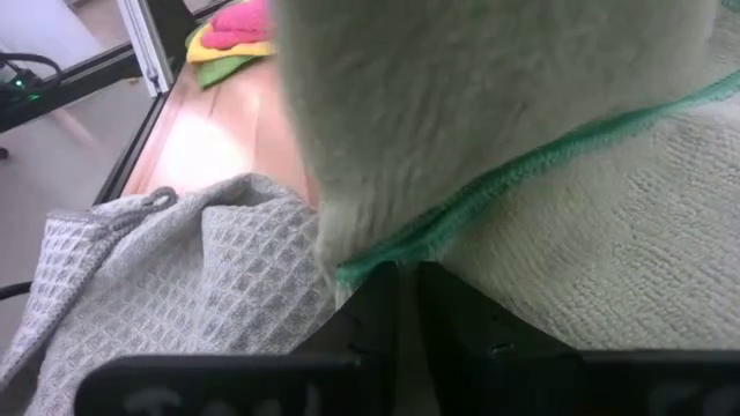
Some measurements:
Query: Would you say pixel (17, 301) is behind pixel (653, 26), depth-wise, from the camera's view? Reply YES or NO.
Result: YES
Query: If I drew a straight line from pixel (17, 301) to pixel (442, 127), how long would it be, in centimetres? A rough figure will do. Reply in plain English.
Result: They're about 22 cm apart.
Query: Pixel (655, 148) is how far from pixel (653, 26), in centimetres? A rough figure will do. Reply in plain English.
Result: I'd say 3 cm.
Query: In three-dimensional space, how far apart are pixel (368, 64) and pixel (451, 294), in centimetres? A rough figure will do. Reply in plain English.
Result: The distance is about 5 cm.
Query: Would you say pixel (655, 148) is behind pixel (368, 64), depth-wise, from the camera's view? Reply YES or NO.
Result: YES
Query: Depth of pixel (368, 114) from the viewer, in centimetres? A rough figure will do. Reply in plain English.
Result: Somewhere near 9 cm.
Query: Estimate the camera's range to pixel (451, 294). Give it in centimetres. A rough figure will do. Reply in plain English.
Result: Roughly 8 cm.
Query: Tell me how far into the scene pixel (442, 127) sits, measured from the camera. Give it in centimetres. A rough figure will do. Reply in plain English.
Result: 9 cm, roughly.
